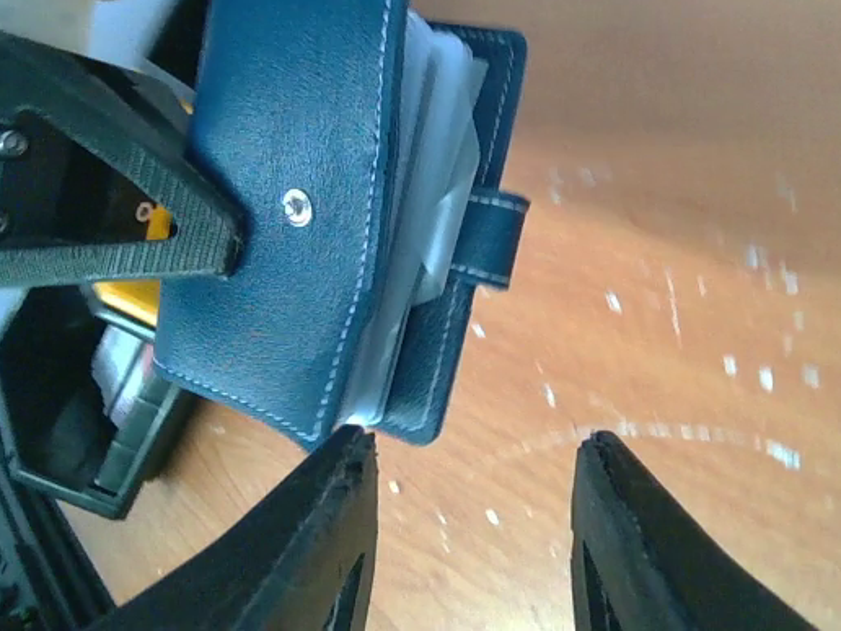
- Gripper vs the leather located at <303, 52> in the camera picture: move up or move down to point straight at it?
= up
- Figure out whether the leather located at <303, 52> lies left or right of the hand.
= left
- How far forward along the gripper's axis does the leather located at <303, 52> sit relative to the gripper's fingertips (millimeters)? Roughly is fine. Just the number.
= 74
